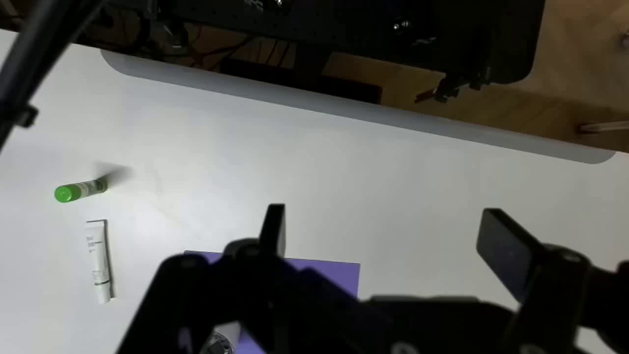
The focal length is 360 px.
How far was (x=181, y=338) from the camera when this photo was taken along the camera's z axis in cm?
8.1

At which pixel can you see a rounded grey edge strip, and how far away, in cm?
[344, 103], 65.7 cm

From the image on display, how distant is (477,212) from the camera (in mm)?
697

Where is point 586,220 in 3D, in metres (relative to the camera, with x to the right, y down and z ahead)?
(0.537, 0.082, 0.719)

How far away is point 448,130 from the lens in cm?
68.0

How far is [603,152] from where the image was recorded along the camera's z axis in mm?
716

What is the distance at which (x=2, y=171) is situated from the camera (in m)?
0.609

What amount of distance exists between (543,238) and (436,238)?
21.9 cm

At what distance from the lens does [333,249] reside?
0.675 meters

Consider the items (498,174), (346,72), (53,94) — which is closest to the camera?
(53,94)

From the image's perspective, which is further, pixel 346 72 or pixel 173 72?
pixel 346 72

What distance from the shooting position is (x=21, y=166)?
2.005 ft

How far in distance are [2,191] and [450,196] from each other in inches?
31.18

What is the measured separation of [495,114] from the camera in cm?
164.8

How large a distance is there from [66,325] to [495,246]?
75.1 centimetres

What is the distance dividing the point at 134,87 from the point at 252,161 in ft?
0.772

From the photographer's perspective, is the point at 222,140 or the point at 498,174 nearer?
the point at 222,140

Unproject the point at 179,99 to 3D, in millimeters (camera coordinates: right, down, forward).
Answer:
(-238, -138, 625)
